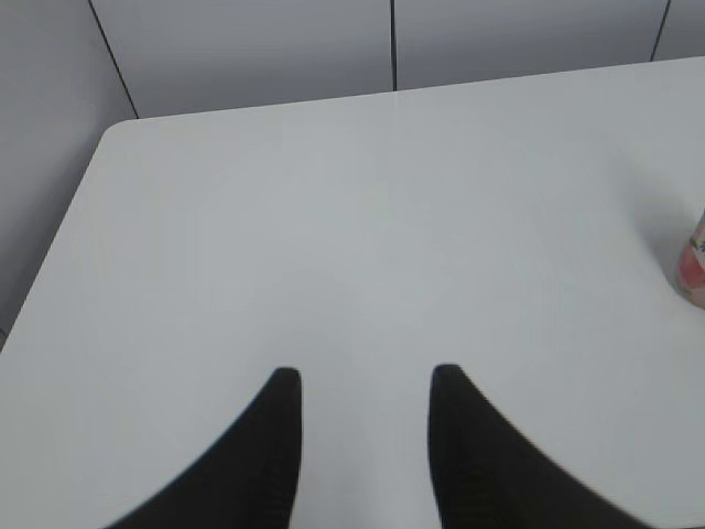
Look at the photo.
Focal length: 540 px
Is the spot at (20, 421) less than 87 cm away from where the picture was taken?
Yes.

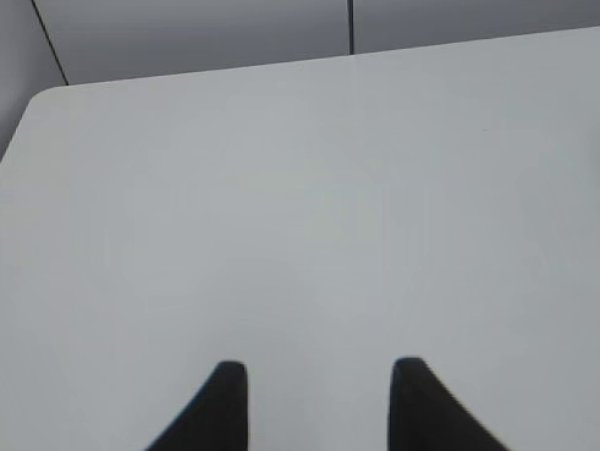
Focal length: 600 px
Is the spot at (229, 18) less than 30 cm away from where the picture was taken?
No.

